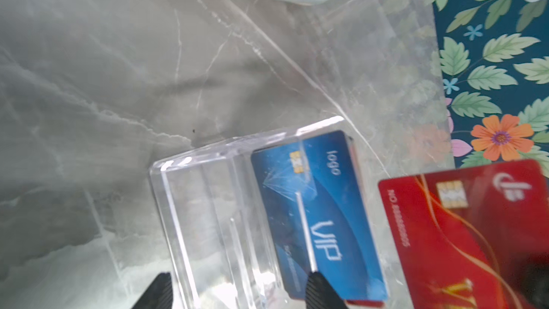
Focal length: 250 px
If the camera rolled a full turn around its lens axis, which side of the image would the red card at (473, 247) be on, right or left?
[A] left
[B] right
[B] right
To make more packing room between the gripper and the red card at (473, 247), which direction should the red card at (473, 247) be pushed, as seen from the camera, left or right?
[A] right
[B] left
[A] right
